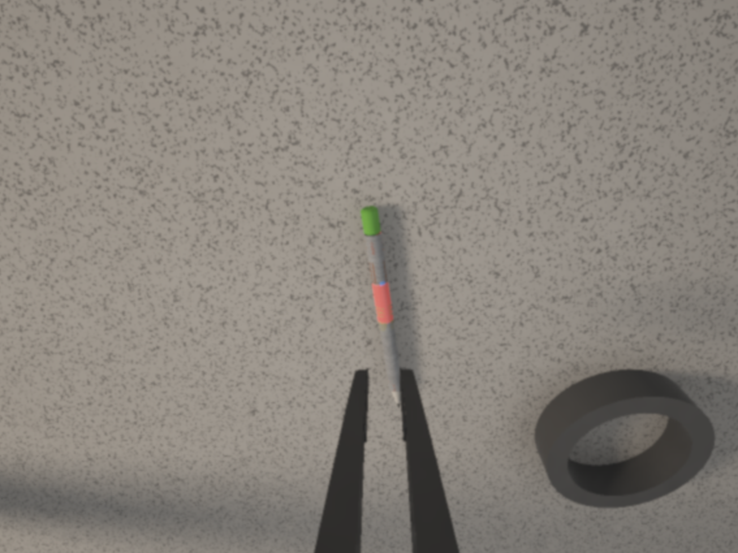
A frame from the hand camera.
[request] Looking at this photo, what's the depth of the pen at (382, 296), in m? Leave out the unit.
[reply] 0.221
[request] Looking at this photo, what's the depth of the spot at pixel (681, 383), in m? Leave out the unit.
[reply] 0.253
[request] Need to know the nearer one: the spot at pixel (100, 518) or the spot at pixel (362, 81).
[reply] spot at pixel (362, 81)
